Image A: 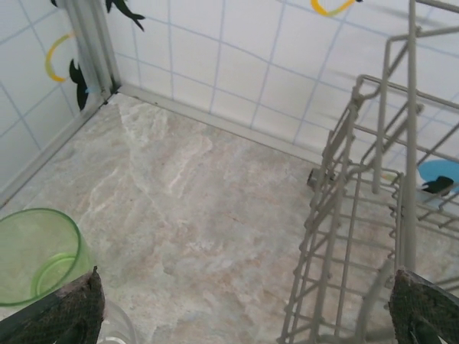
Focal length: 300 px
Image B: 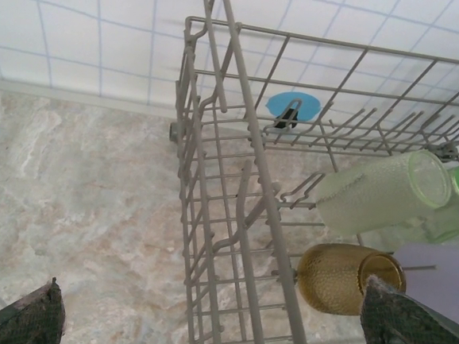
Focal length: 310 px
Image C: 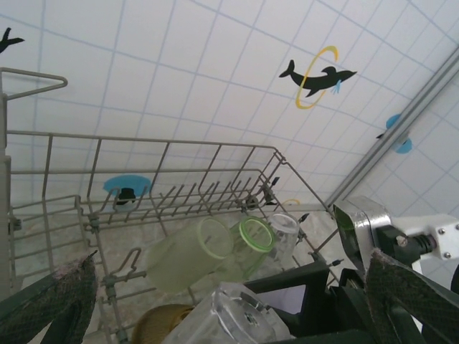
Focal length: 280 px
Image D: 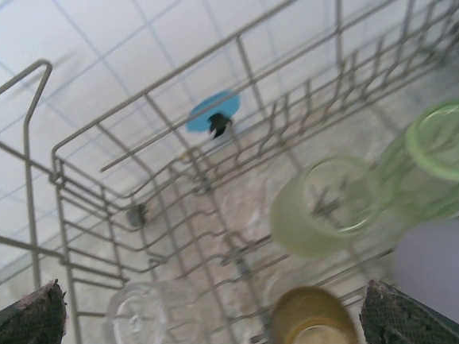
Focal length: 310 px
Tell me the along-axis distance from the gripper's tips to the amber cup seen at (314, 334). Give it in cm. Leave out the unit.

7.7

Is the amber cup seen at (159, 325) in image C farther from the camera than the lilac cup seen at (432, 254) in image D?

Yes

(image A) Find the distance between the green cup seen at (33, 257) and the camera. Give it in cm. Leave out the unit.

30.9

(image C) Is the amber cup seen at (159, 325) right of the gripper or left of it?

left

